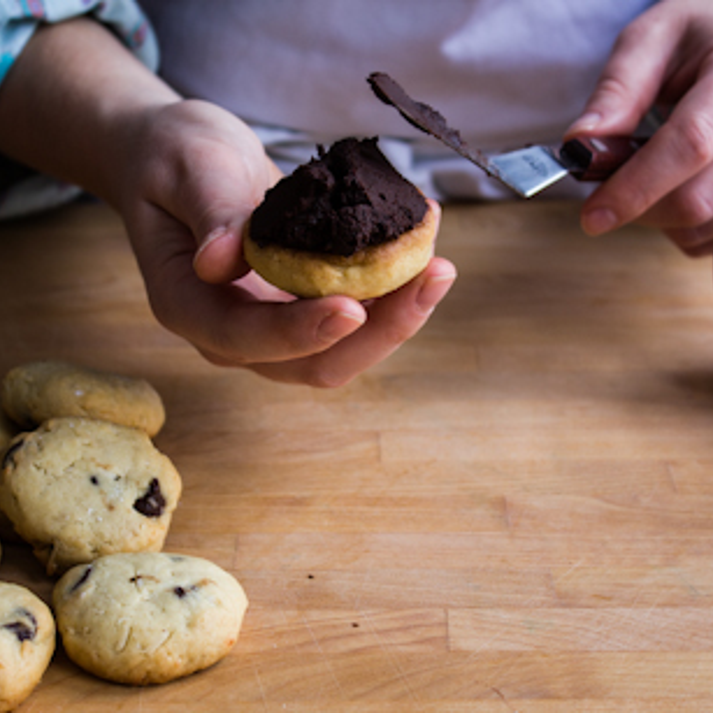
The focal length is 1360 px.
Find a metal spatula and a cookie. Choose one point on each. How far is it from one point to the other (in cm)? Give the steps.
Metal spatula: at (519, 161), depth ≈ 52.1 cm
Cookie: at (147, 616), depth ≈ 44.1 cm
Difference in the image plane ≈ 20.6 cm
Depth difference = 52.1 − 44.1 = 8.0 cm
Straight-line distance = √(difference in the image plane² + depth difference²) = √(20.6² + 8.0²) = 22.1 cm
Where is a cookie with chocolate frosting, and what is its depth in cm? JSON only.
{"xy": [342, 226], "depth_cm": 43.8}
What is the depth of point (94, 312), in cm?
61.1
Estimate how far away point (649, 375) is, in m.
0.574
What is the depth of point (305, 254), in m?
0.446
